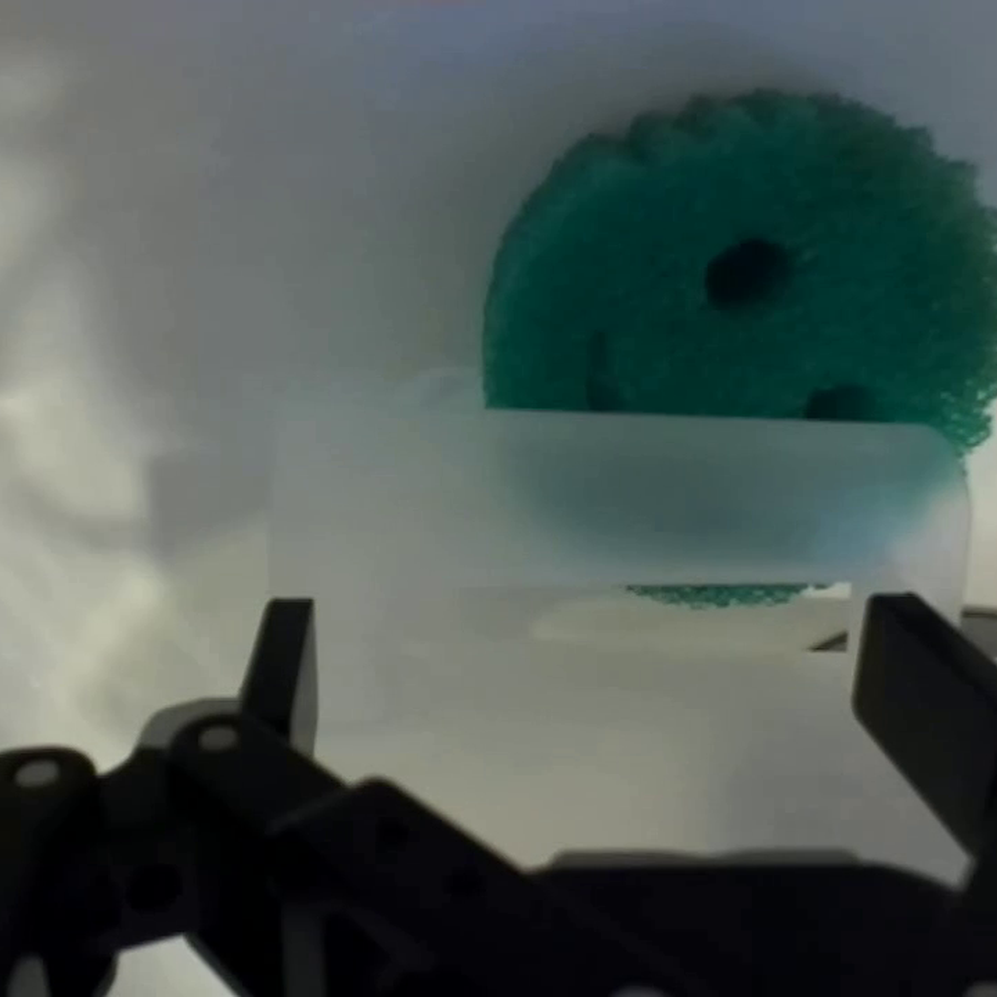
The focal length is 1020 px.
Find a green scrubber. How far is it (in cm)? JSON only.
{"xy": [758, 272], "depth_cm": 18.2}
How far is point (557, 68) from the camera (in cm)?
19.7
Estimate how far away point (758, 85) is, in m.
0.197
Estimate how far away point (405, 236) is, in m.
0.212
